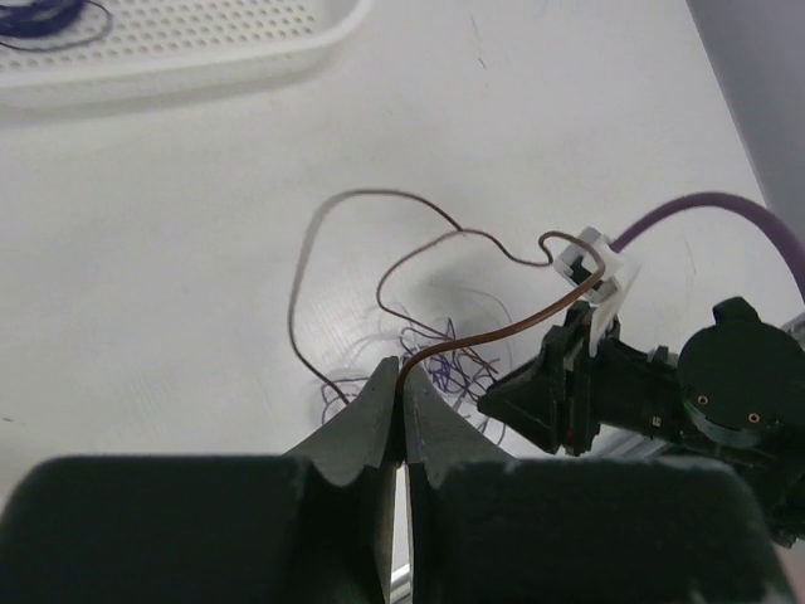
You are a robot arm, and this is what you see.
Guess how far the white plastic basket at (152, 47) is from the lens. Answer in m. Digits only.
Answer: 0.421
